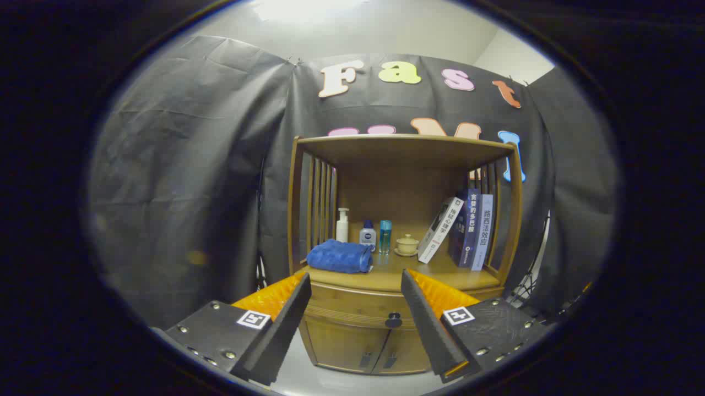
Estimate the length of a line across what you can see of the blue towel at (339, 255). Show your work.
Actual size ≈ 16.6 cm
Opposite edges: (310, 251), (372, 261)
Apparent size = √((372 - 310)² + (261 - 251)²) = 63 px
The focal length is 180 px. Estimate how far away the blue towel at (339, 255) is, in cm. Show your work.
Distance from the camera = focal length · actual size / apparent size = 180 · 16.6 / 63 = 47.4 cm
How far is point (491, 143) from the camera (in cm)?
31.1
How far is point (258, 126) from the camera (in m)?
0.669
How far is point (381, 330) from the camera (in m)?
0.339
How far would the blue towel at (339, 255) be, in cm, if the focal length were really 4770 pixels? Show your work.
Distance from the camera = focal length · actual size / apparent size = 4770 · 16.6 / 63 = 1256.9 cm
